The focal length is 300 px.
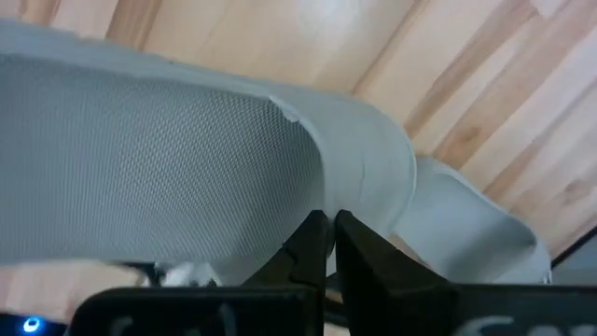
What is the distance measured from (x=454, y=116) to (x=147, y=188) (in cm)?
24.9

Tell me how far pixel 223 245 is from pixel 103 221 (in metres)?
0.054

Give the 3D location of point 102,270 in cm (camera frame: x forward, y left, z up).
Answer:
(26.2, 17.4, -8.7)

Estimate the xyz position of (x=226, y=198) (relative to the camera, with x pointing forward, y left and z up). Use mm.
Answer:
(140, 35, -13)

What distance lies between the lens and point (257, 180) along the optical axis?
5.44 inches

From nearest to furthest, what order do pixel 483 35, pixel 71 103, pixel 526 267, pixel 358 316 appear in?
pixel 358 316, pixel 71 103, pixel 483 35, pixel 526 267

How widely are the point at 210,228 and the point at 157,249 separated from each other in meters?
0.027

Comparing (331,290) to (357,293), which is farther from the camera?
(331,290)

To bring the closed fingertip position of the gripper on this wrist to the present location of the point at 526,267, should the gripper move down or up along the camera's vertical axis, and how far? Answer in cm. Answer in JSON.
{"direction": "down", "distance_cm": 7.1}

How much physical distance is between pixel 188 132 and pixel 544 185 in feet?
1.228

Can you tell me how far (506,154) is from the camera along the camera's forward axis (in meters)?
0.296

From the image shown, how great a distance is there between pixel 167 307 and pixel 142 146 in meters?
0.105

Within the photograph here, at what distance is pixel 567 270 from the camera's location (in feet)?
1.376

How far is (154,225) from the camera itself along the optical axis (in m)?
0.139

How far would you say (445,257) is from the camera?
1.034 feet

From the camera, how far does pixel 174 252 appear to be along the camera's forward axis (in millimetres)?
146

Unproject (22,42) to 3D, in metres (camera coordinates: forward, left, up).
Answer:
(0.100, 0.093, 0.043)

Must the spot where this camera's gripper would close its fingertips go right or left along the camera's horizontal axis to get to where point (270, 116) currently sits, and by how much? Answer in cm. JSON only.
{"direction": "left", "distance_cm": 2.3}

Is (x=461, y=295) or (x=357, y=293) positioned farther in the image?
(x=357, y=293)

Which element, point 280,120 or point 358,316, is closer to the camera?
point 358,316

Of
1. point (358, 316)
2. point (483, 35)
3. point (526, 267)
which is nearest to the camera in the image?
point (358, 316)

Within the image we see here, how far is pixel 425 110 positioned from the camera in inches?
10.14

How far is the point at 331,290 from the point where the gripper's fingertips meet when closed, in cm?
23.9

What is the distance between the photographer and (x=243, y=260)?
14.8cm

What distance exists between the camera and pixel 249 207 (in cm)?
14.3

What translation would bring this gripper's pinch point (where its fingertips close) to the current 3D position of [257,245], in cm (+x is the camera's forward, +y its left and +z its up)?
(3.8, 3.1, -1.7)

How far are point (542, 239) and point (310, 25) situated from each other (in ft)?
1.276
